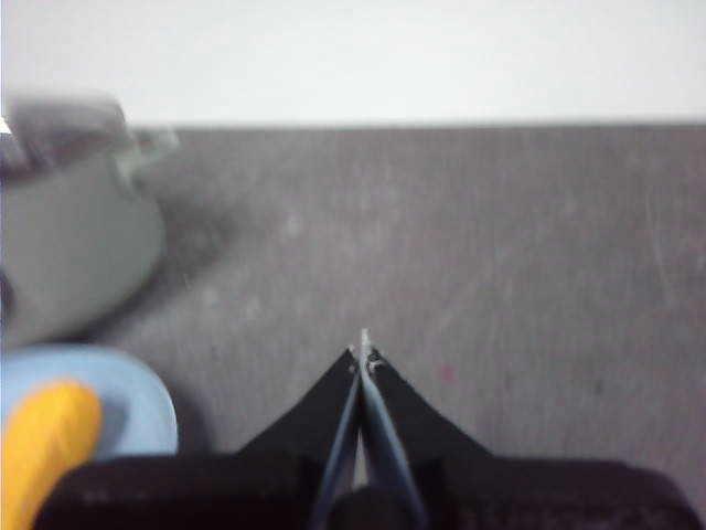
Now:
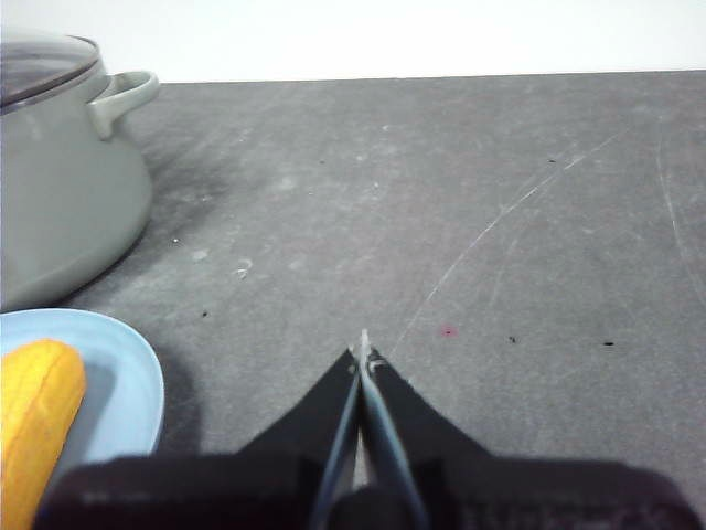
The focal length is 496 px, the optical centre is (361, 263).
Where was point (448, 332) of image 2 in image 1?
[447, 375]
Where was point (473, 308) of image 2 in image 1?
[471, 350]
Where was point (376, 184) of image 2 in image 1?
[378, 228]
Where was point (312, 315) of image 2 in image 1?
[317, 354]
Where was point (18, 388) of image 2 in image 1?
[40, 422]
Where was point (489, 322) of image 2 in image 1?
[485, 364]
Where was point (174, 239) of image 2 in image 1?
[186, 279]
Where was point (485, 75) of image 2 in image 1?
[483, 124]
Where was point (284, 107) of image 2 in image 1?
[291, 152]
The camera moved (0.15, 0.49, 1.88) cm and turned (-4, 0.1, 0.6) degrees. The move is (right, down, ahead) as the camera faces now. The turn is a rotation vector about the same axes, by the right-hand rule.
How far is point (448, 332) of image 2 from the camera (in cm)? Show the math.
Match in image 1: (447, 375)
Lens distortion: small
Without the rotation = (447, 375) rotated by (4, -0.1, -0.6) degrees = (446, 338)
Shift in y = 338 - 332 = 6 px, too small to triangulate
Estimated depth ≈ 29.8 cm
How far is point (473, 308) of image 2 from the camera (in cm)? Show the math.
Match in image 1: (471, 350)
Lens distortion: small
Without the rotation = (471, 350) rotated by (4, -0.1, -0.6) degrees = (470, 314)
Shift in y = 314 - 308 = 6 px, too small to triangulate
Estimated depth ≈ 31.4 cm
